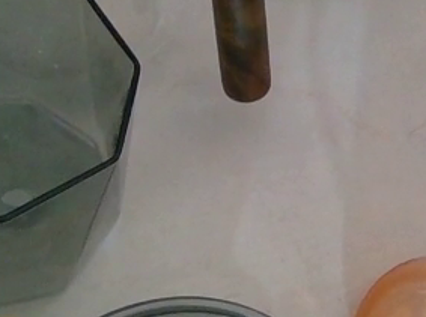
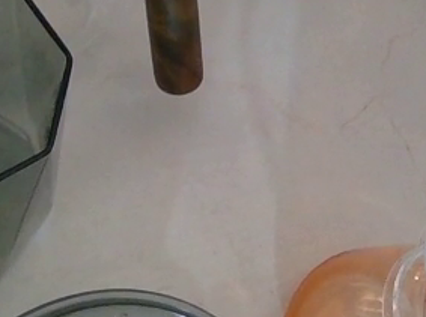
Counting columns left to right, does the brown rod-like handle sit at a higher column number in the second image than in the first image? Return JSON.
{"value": "no"}

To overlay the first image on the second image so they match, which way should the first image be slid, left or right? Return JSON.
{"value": "left"}

